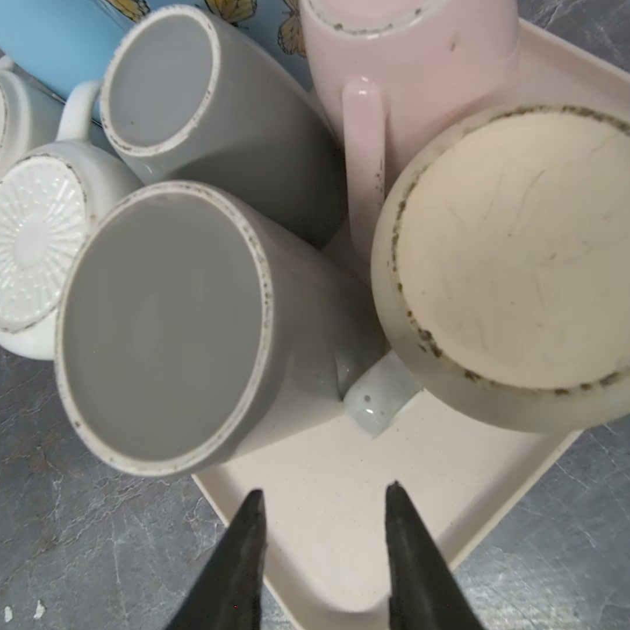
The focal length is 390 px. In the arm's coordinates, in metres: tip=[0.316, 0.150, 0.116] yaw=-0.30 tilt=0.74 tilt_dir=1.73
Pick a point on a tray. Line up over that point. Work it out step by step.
Tray: pixel (449, 473)
Spot straight below the gripper: (403, 445)
Gap right in the image ≈ 0.021 m
Gap up in the image ≈ -0.009 m
Image right, in the arm's axes = (cos(yaw), sin(yaw)) = (cos(-0.30), sin(-0.30)) = (0.955, -0.296)
Image up, in the arm's axes = (-sin(yaw), cos(yaw)) = (0.296, 0.955)
Move = gap right · image right + gap up · image up = 0.021 · (0.955, -0.296) + (-0.009) · (0.296, 0.955) = (0.017, -0.015) m
Goal = tip + move = (0.316, 0.150) + (0.017, -0.015) = (0.333, 0.135) m
Distance to move = √(0.017² + (-0.015)²) = 0.023 m
Lined up before the move (within 0.02 m)? 0.023 ≥ 0.02, so no
